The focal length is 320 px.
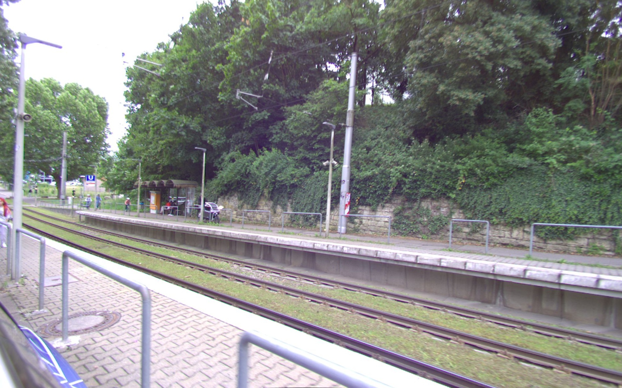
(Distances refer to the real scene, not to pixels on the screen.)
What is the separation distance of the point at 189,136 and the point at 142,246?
1005cm

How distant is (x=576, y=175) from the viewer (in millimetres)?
9275

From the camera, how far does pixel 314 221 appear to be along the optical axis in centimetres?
1563

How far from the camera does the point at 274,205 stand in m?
17.6

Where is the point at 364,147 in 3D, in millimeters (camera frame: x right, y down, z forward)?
(2746, -2073, 15281)

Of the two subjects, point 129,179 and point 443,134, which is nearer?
point 443,134

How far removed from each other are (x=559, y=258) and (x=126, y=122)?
43.8 meters

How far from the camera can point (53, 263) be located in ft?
23.5

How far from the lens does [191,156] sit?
22877 mm

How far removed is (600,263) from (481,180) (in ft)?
12.7

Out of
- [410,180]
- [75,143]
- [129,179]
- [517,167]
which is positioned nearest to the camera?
[517,167]

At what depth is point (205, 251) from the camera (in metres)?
16.4

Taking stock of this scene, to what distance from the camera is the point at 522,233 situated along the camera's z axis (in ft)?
33.1

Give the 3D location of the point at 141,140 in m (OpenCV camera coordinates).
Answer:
(-14.94, -4.68, 29.35)

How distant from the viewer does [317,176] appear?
15870mm

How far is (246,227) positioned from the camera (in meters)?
17.4

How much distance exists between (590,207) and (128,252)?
58.4ft

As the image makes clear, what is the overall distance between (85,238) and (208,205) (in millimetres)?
8404

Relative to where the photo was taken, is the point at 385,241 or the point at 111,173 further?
the point at 111,173

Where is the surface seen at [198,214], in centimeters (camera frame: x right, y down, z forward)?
(-668, 132, 2006)

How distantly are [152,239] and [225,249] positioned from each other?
8.15 m

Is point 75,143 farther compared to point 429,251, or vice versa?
point 75,143

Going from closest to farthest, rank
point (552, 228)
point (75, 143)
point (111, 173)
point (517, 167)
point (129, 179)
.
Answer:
point (552, 228)
point (517, 167)
point (129, 179)
point (111, 173)
point (75, 143)
